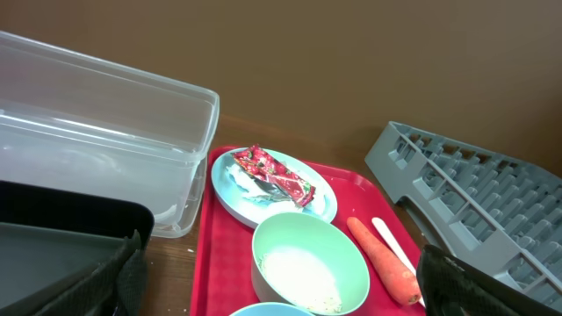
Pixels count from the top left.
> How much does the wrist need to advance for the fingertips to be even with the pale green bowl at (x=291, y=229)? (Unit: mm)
176 mm
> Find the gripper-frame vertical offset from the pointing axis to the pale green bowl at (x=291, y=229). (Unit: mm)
134 mm down
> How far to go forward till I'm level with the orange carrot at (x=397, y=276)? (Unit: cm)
15.1 cm
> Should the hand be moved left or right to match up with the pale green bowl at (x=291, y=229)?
Right
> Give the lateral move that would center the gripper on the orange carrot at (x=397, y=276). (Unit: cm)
12.7 cm right
